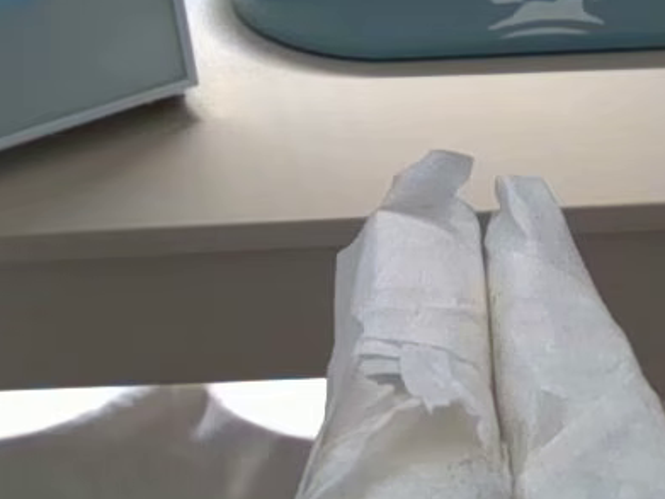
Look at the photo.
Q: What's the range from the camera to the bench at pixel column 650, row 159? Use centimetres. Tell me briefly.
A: Close to 47.9 cm.
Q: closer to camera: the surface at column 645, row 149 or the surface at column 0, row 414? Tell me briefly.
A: That's the surface at column 645, row 149.
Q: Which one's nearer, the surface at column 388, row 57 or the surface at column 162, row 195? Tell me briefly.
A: The surface at column 162, row 195 is in front.
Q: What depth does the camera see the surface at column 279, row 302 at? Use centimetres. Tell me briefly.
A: It's roughly 49.5 cm from the lens.
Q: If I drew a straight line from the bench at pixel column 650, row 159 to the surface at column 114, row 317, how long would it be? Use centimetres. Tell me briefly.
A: Somewhere around 25.0 cm.
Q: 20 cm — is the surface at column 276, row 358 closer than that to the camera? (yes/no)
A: no
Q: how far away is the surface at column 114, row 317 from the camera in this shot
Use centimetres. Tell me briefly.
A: That's 50.5 cm.
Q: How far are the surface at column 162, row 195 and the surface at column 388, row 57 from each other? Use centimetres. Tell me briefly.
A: The distance is about 14.9 cm.
